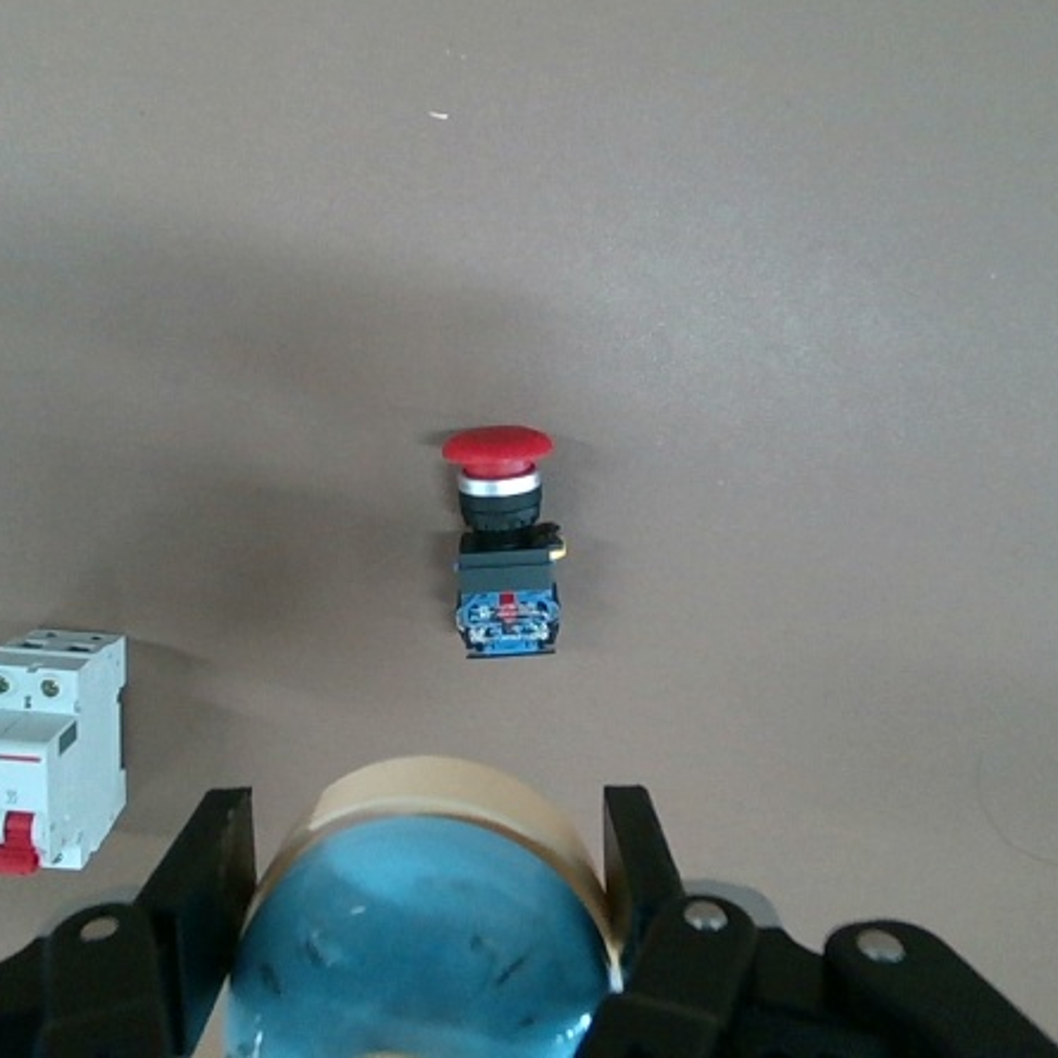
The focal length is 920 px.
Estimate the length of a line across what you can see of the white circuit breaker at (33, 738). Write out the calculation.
True span ≈ 8.6 cm
Opposite edges: (31, 872), (36, 632)
Span in pixels = sqrt((36 - 31)^2 + (872 - 632)^2) = 240 px
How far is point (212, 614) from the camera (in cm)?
35.3
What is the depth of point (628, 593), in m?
0.35
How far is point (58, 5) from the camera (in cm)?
31.3
